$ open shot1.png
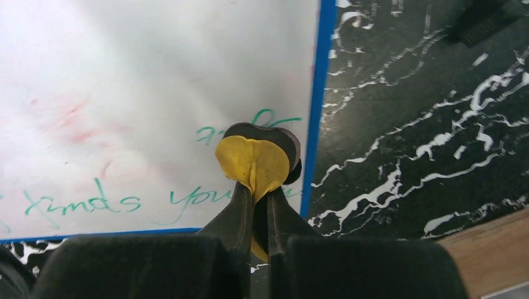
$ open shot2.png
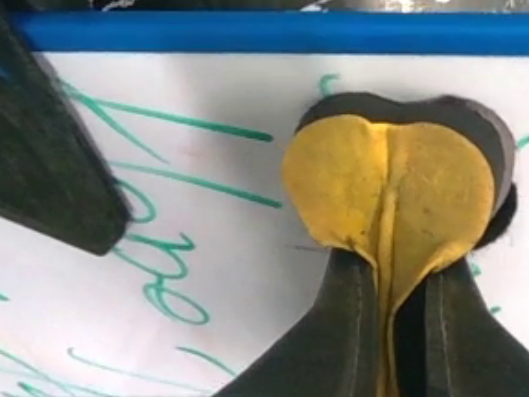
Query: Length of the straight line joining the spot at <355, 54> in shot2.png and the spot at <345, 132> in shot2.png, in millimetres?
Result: 14 mm.
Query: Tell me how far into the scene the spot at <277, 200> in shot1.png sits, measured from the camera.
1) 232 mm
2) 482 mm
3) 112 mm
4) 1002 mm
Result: 3
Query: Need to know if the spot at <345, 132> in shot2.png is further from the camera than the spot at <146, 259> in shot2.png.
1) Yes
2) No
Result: 2
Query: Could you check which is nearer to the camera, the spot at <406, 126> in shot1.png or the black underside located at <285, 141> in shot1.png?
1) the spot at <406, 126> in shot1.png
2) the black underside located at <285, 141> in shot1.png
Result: 2
